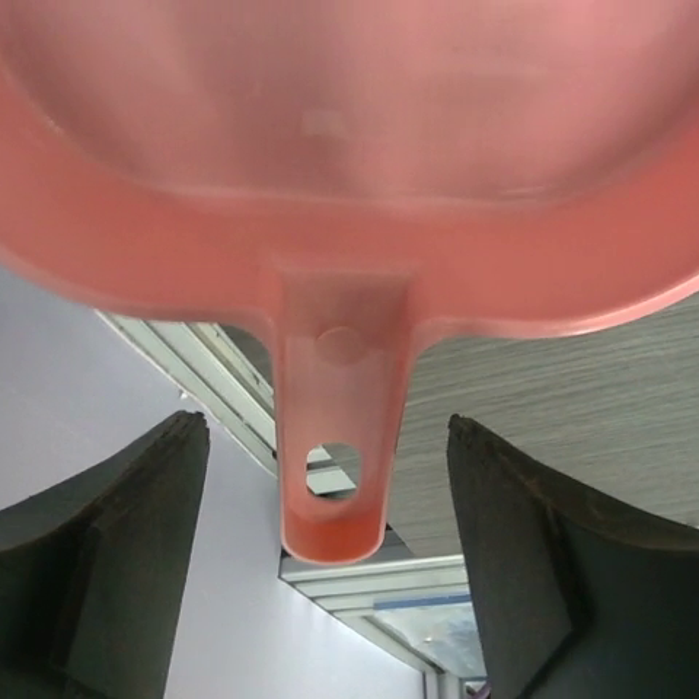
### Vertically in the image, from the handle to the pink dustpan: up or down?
up

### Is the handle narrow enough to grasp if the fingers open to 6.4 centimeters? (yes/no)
yes

